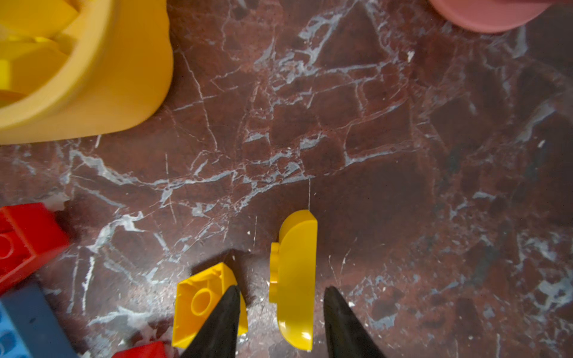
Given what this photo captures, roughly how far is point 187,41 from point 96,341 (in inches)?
7.73

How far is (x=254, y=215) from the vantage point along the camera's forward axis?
0.439 ft

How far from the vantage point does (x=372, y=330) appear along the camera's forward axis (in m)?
0.136

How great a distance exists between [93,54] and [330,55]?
4.72 inches

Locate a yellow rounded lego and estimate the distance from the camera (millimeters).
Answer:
[295, 279], 104 millimeters

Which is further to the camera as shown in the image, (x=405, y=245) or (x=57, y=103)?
(x=405, y=245)

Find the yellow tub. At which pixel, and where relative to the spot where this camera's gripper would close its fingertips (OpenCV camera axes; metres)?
[124, 78], offset (-0.066, -0.092, -0.007)

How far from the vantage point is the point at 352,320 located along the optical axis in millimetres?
69

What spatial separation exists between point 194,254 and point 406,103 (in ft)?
0.552

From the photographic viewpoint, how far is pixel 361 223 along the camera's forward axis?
0.134 m

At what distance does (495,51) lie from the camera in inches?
5.15

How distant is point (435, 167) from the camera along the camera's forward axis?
13.3 centimetres

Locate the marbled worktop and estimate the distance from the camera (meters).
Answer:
[341, 124], 0.132 meters

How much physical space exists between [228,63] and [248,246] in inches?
4.43

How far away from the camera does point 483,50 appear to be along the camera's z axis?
0.429 feet

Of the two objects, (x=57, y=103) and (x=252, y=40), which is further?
(x=252, y=40)

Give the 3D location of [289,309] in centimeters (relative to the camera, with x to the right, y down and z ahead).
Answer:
(0.5, 6.3, 10.5)

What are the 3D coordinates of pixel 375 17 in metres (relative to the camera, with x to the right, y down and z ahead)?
(0.062, -0.098, 0.130)

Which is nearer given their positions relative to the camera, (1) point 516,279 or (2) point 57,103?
(2) point 57,103

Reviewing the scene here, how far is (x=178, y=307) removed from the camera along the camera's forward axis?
0.384 feet
